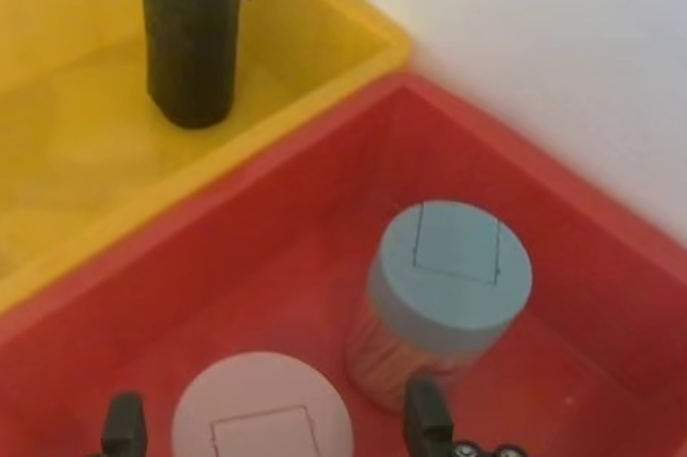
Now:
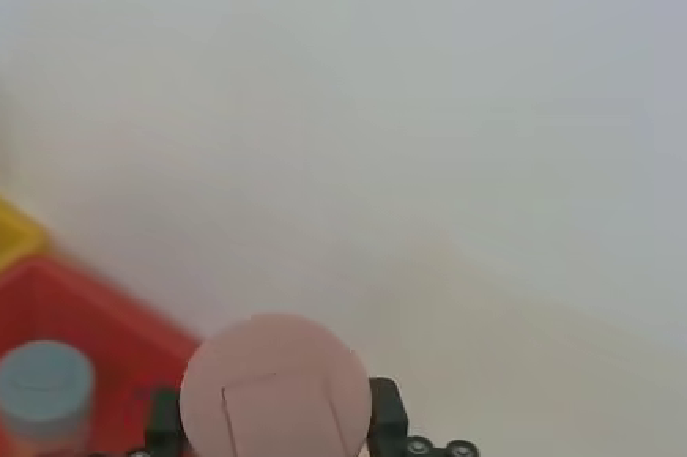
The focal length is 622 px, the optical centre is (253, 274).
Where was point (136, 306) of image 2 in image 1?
[557, 164]
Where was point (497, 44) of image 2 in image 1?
out of view
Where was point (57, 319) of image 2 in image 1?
[418, 169]
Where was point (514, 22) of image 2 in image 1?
out of view
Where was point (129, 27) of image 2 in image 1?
out of view
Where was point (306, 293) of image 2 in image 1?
out of view
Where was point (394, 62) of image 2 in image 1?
out of view
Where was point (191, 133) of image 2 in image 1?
out of view
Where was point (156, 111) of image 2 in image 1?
out of view
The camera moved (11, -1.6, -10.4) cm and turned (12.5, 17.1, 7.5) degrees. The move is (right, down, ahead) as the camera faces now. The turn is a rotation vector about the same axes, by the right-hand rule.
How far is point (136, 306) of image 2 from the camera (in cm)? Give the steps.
Same point in image 1: (557, 164)
Lens distortion: small
Corrected for the turn = (557, 164) rotated by (-12.5, -17.1, -7.5) degrees = (341, 282)
Disparity in x = 341 - 136 = 205 px
Pixels from centre = 341 - 253 = 88 px
Depth = (focal length * move right - pixels from centre * move ahead) / disparity = (622 * 11 - 88 * (-10.4)) / 205 = (6842 - (-915.2)) / 205 = 7757.2 / 205 = 37.8 cm
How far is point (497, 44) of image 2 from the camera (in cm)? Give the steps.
Same point in image 1: out of view, so can't triangulate
Estimated depth ≈ 20.0 cm
